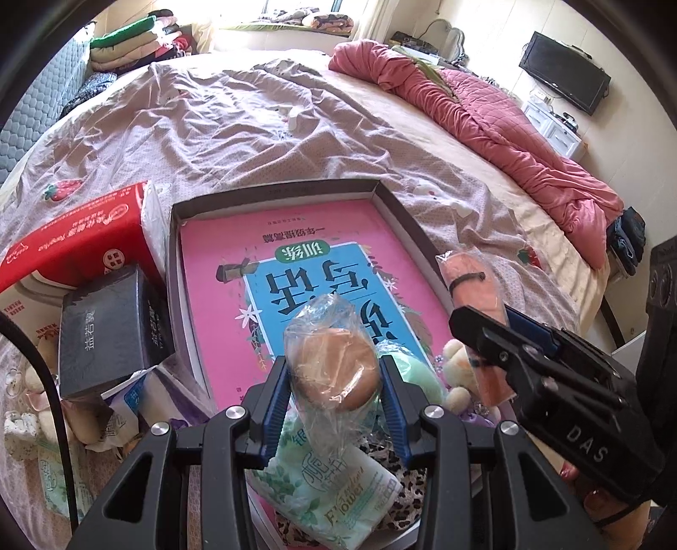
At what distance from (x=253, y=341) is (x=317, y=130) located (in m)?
0.319

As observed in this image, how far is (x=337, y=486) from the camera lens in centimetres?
10.1

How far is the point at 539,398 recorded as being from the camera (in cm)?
6.5

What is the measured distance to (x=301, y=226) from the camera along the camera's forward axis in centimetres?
24.4

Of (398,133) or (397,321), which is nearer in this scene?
(397,321)

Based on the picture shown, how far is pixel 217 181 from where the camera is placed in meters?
0.264

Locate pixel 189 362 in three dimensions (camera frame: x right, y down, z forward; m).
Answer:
(-0.091, 0.042, 0.140)

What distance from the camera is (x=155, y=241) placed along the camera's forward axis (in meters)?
0.144

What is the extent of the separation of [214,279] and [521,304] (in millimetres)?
328

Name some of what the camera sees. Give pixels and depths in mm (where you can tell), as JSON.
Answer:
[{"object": "wide bed", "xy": [423, 140], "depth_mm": 507}, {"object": "crumpled mauve strawberry-print cover", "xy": [203, 140], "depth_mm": 319}, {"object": "red tissue pack", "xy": [81, 237]}, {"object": "rumpled pink quilt", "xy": [499, 123], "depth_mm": 531}, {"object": "shallow dark box", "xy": [383, 199], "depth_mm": 279}, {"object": "black carton", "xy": [110, 326]}]

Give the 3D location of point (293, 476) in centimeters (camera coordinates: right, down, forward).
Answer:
(-2.0, 8.4, 9.9)

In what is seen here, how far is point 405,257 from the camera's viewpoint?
25.9 cm

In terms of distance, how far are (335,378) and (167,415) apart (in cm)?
8.7

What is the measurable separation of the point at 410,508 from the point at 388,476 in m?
0.044

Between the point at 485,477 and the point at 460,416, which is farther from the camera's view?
the point at 460,416

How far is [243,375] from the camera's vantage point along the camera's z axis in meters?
0.163

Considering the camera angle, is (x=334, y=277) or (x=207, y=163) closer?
(x=334, y=277)

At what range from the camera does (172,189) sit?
247 mm
